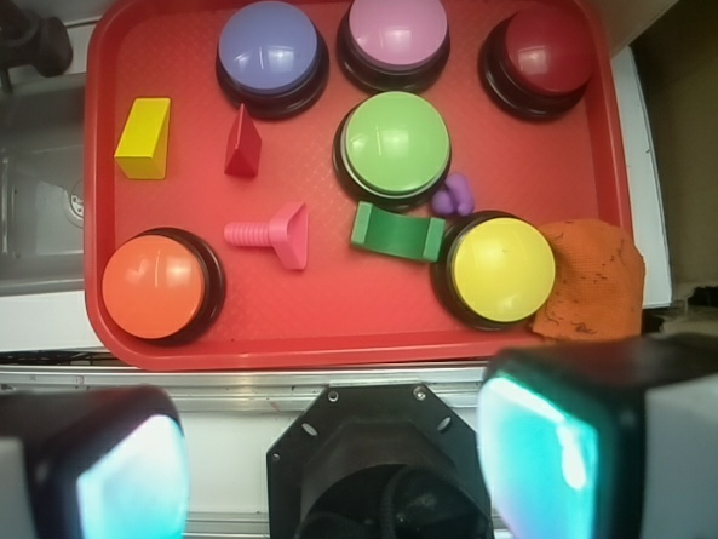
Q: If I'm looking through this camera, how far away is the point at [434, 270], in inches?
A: 11.4 in
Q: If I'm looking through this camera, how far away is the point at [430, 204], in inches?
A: 11.6 in
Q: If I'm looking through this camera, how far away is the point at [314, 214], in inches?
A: 11.7 in
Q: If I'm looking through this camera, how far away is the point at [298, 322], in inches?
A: 11.4 in
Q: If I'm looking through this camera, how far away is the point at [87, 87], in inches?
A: 11.2 in
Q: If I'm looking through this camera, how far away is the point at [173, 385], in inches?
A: 11.0 in
